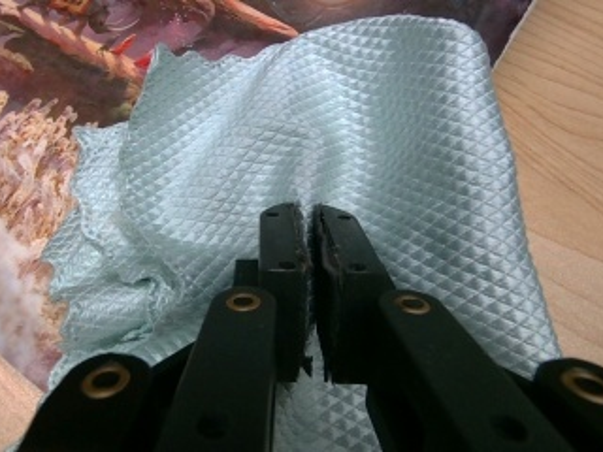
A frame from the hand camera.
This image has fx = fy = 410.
please estimate depth for the fabric near (325, 142)
No need to be exact. Answer in a sentence.
Answer:
The estimated depth of the fabric near (325, 142) from the camera is 4in.
Is the spot at (590, 306) nearer to the point the photo was taken from than the spot at (89, 232)? Return a boolean.
Answer:
false
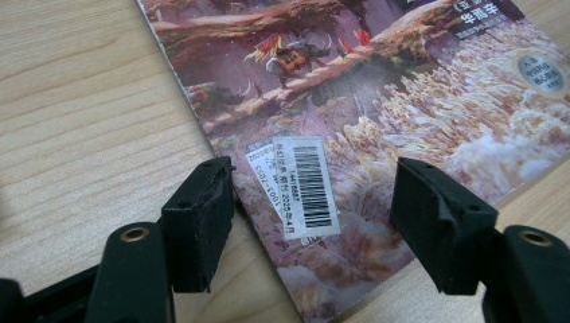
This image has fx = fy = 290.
please estimate depth for the white barcode label near (305, 185)
No need to be exact. Answer in a sentence.
Answer:
The estimated depth of the white barcode label near (305, 185) from the camera is 4in.
Is the spot at (88, 127) nearer to the point the photo was taken from than the spot at (157, 34)? Return a boolean.
Answer:
true
